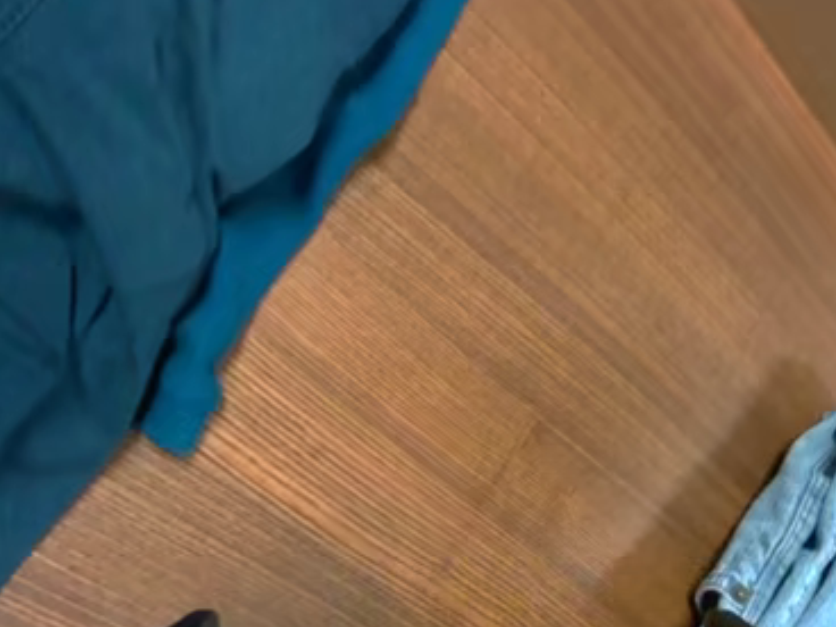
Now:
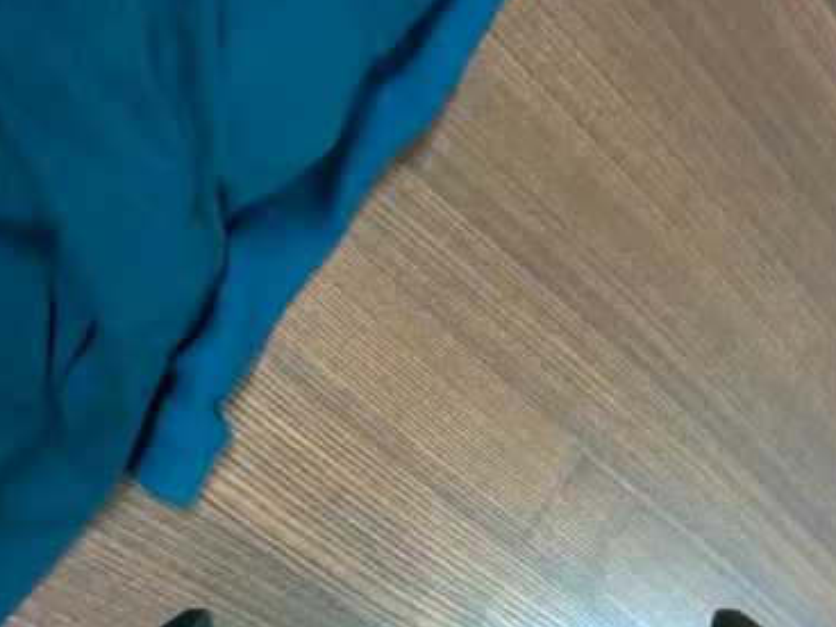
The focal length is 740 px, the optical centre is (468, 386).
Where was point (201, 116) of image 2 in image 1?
[198, 116]
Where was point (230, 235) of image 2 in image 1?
[222, 218]
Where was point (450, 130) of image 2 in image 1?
[412, 133]
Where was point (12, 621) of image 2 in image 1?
[34, 556]
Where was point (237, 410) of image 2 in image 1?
[229, 375]
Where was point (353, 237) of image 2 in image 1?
[328, 226]
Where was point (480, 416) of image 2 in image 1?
[444, 385]
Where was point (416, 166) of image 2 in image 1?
[383, 165]
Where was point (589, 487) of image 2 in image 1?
[544, 449]
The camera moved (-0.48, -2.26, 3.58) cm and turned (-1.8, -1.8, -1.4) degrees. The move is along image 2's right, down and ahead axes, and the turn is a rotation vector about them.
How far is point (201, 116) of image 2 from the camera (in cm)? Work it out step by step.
Match in image 1: (198, 116)
Lens distortion: small
Without the rotation = (198, 116) rotated by (1.8, 1.8, 1.4) degrees = (228, 86)
Shift in y = 86 - 116 = -30 px
Pixels from centre = 86 - 386 = -300 px
Depth = (focal length × move down - pixels from centre × move ahead) / shift = (740 × (-2.26) - (-300) × 3.58) / (-30) = (-1672.4 - (-1074)) / (-30) = -598.4 / (-30) = 19.9 cm
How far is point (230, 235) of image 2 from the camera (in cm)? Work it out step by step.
Match in image 1: (222, 218)
Lens distortion: small
Without the rotation = (222, 218) rotated by (1.8, 1.8, 1.4) degrees = (250, 189)
Shift in y = 189 - 235 = -46 px
Pixels from centre = 189 - 386 = -197 px
Depth = (focal length × move down - pixels from centre × move ahead) / shift = (740 × (-2.26) - (-197) × 3.58) / (-46) = (-1672.4 - (-705.26)) / (-46) = -967.14 / (-46) = 21.0 cm
